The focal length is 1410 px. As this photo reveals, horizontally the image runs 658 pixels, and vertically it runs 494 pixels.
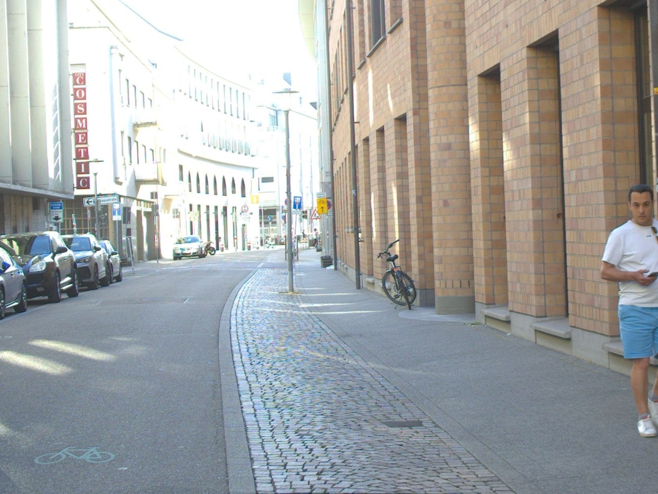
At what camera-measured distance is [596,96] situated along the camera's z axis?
14.0 metres

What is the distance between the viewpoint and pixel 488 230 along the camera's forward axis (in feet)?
65.2

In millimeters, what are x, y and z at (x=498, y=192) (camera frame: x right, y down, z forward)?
(2331, -739, 19357)

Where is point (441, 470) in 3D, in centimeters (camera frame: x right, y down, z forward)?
(72, 142, 905)

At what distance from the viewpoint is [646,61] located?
13.4 m

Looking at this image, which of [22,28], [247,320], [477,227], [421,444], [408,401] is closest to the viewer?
[421,444]

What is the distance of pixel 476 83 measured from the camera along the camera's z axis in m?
21.9

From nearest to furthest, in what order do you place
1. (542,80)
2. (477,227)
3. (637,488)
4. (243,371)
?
(637,488)
(243,371)
(542,80)
(477,227)

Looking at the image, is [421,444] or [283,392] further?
[283,392]

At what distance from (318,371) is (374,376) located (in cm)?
78

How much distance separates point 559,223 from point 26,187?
3024 cm

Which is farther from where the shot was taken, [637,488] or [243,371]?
[243,371]

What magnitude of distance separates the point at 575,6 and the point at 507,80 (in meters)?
4.72

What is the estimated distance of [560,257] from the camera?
16418 mm

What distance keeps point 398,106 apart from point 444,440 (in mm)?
17988

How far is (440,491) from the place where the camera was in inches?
329

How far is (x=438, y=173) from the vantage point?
24.6 metres

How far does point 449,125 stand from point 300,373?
8190mm

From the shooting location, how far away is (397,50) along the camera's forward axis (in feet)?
90.8

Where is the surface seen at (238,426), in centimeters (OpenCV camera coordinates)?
(-70, 139, 1098)

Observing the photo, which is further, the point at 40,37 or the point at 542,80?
the point at 40,37

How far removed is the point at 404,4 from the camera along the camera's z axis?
26784mm

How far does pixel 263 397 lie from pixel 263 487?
4.35 meters
